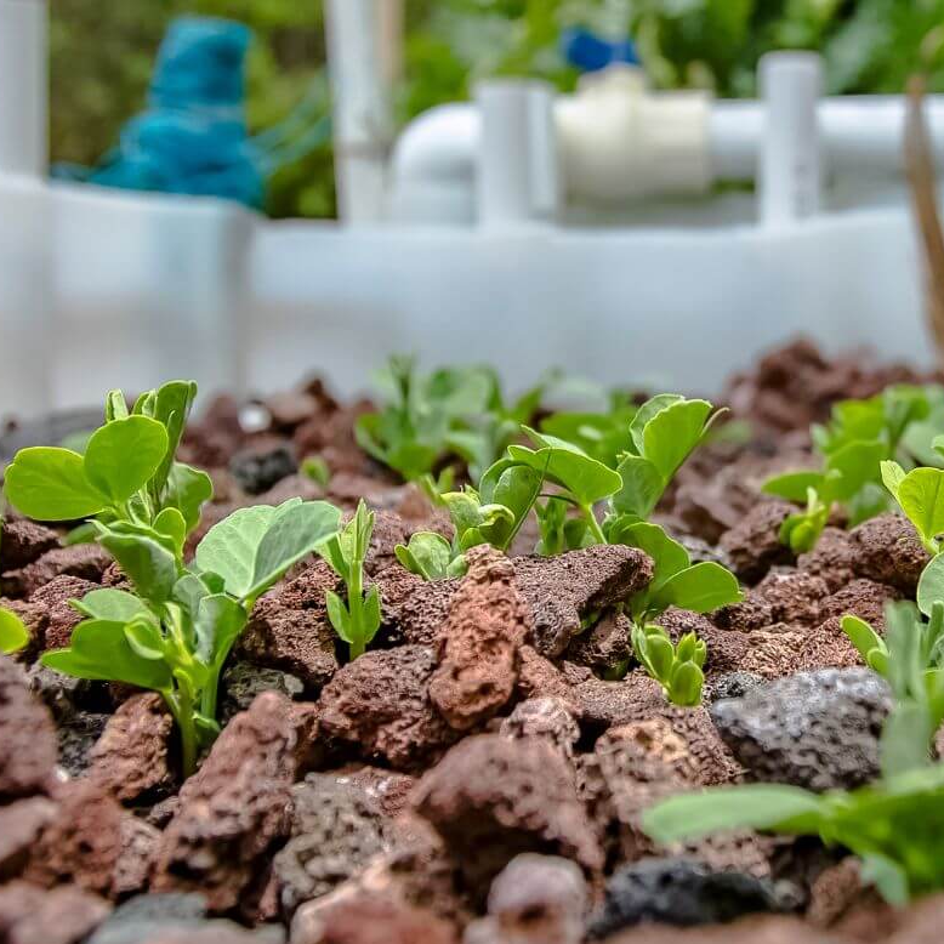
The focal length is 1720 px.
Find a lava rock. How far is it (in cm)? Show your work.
Position in the image: (683, 897)
Endpoints: (603, 902), (794, 894)
Size in the image = √((794 - 603)² + (902 - 894)²) = 191 px
Physical size ≈ 3.7 cm
Distance from the camera = focal length · physical size / size in the image = 1720 · 3.7 / 191 = 33.3 cm
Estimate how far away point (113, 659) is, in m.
0.375
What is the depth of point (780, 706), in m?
0.361
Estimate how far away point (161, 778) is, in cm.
37.4
